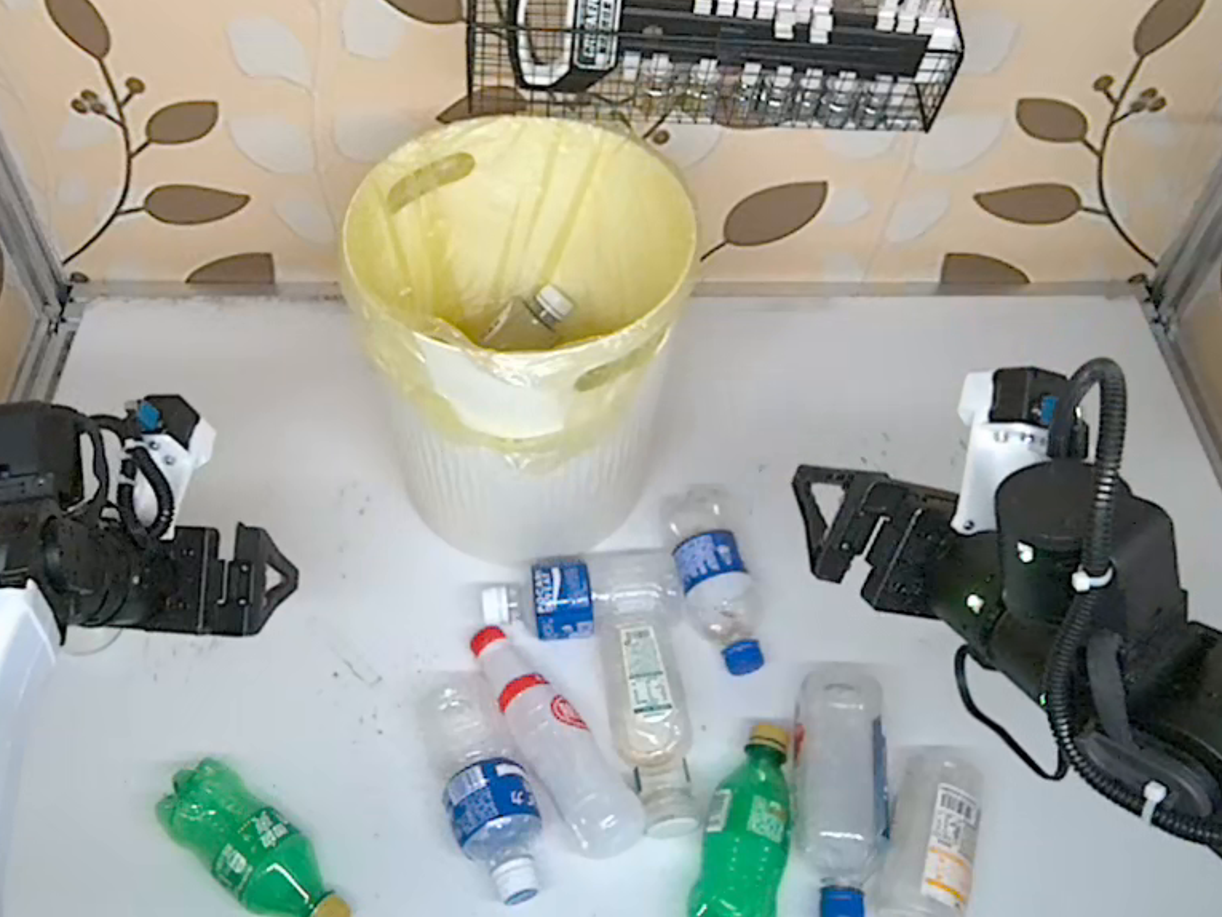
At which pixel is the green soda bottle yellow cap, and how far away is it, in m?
(249, 845), 0.809 m
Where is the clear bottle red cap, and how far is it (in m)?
(572, 777), 0.857 m
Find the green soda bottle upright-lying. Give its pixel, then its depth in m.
(740, 900), 0.830 m
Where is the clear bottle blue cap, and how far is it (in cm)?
(842, 734), 89.4 cm
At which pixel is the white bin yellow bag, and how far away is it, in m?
(518, 288), 1.065 m
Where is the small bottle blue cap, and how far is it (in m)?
(711, 548), 0.965 m
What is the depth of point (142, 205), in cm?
118.4
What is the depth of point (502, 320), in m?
1.05
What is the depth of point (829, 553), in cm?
63.5
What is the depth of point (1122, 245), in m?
1.21
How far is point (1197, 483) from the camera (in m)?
1.08
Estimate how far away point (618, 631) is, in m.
0.92
